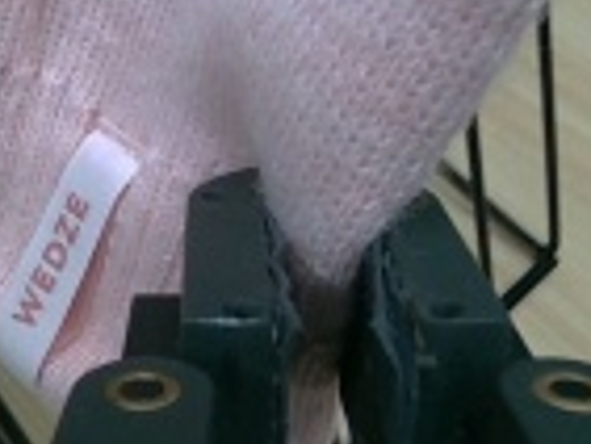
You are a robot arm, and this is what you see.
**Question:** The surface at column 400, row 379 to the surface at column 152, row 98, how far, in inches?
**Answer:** 2.7 in

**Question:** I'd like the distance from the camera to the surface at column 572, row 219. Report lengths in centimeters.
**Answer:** 29.3 cm

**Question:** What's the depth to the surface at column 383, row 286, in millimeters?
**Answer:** 88 mm

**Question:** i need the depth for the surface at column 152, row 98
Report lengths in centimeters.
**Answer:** 13.2 cm

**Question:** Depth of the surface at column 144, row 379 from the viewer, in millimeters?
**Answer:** 69 mm

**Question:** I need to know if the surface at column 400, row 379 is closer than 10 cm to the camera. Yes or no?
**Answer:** yes

